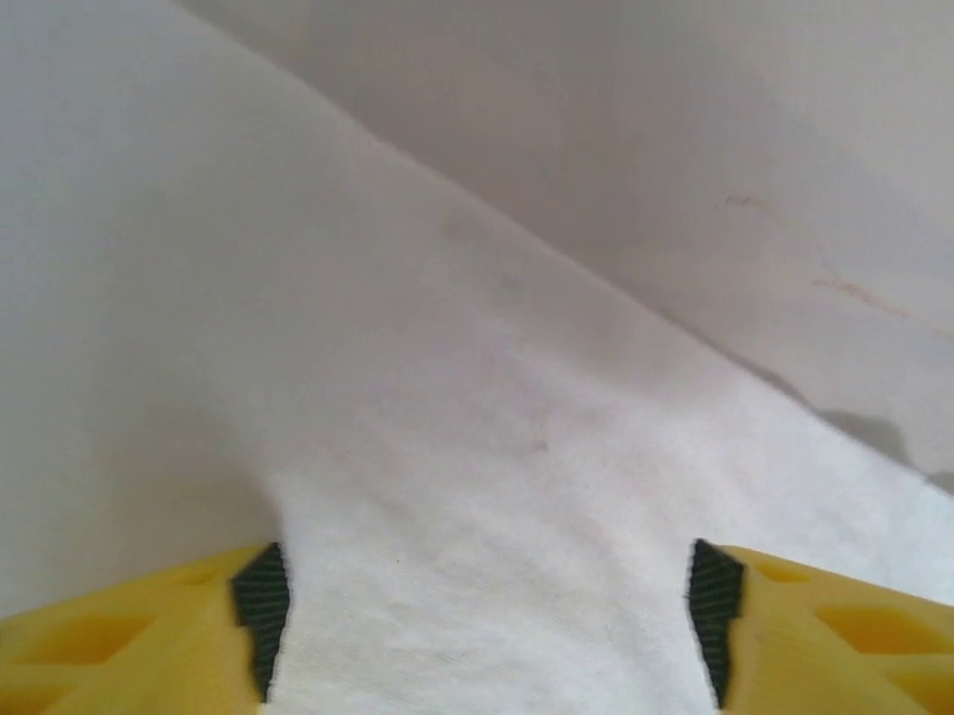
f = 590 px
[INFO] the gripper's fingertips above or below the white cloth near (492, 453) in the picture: below
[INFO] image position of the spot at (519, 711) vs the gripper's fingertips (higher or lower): lower
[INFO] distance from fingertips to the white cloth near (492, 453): 23 mm
